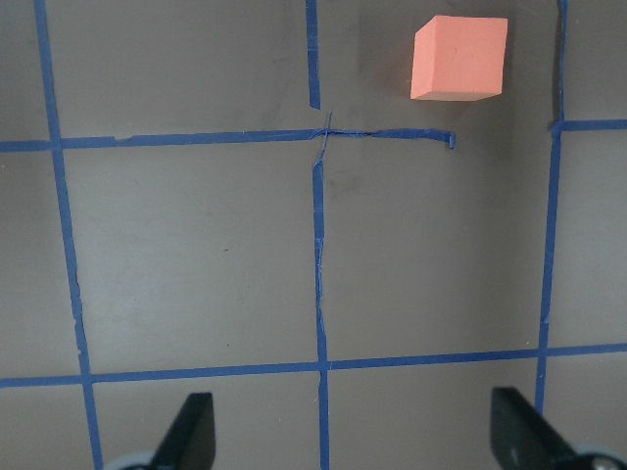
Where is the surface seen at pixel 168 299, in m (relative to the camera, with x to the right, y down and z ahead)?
(-0.147, 0.063, 0.458)

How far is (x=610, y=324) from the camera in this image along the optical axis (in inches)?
19.21

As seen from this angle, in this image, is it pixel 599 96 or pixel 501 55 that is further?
pixel 599 96

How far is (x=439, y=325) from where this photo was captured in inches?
18.84

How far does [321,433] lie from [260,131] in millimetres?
326

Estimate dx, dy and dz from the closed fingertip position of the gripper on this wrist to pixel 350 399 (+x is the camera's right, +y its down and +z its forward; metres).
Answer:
(0.026, 0.117, 0.328)

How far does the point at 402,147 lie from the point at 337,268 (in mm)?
136

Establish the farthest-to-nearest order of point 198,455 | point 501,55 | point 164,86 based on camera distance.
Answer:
point 164,86
point 501,55
point 198,455

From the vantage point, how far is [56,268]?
1.465ft

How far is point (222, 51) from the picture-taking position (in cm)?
41.8

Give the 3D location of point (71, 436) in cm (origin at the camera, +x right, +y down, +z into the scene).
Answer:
(-25.9, 21.2, 48.1)

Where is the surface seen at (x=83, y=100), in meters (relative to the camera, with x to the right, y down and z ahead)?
(-0.214, -0.126, 0.419)

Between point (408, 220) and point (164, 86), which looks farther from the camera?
point (408, 220)

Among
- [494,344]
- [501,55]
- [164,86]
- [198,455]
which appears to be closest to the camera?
[198,455]

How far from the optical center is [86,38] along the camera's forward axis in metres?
0.410

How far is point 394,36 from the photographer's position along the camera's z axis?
0.424 m

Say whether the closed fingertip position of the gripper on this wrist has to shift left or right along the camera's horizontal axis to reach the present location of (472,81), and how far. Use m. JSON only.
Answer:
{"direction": "right", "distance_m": 0.118}

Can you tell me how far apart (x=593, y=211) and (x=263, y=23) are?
375 mm

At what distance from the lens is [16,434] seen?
477 mm

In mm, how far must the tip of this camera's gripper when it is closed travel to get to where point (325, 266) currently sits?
301

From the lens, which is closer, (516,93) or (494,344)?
(516,93)

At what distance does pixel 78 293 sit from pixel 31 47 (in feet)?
0.764

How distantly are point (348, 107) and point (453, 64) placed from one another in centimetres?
10.3

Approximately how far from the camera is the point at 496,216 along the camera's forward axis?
460mm

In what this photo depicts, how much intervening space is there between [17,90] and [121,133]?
100 millimetres

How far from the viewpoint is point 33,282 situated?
17.63 inches

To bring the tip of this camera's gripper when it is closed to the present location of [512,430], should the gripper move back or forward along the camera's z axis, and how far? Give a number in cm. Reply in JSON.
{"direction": "back", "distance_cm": 3.2}
